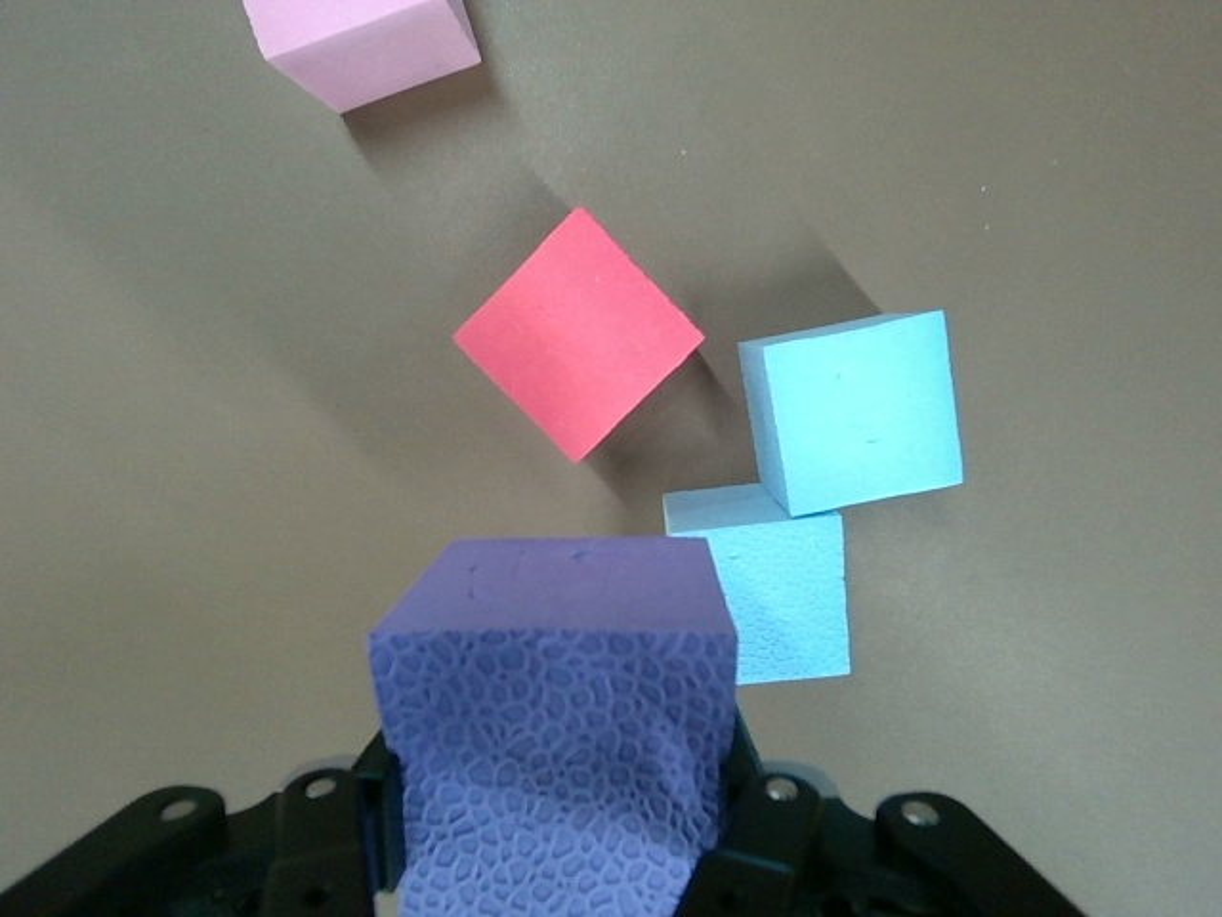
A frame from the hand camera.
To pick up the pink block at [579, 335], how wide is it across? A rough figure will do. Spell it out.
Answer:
Six centimetres
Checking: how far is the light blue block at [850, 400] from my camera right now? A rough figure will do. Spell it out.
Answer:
Twenty-five centimetres
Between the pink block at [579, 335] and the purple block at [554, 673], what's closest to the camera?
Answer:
The purple block
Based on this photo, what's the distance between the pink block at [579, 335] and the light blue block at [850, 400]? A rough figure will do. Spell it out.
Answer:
Nine centimetres
